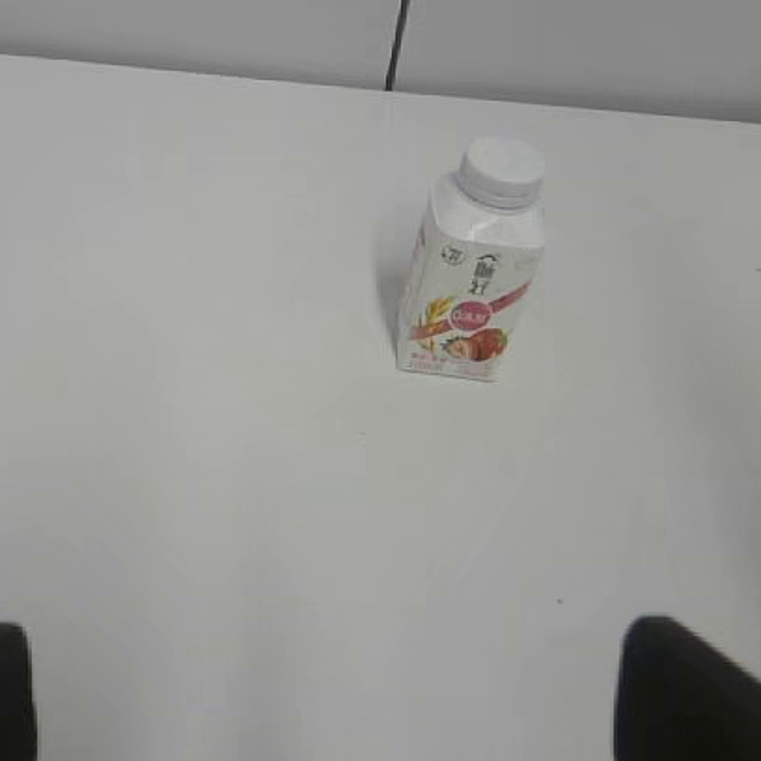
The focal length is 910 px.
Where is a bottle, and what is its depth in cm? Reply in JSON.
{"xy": [469, 280], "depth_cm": 44.4}
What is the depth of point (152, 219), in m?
0.564
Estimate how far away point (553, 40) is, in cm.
69.1
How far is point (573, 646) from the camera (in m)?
0.391
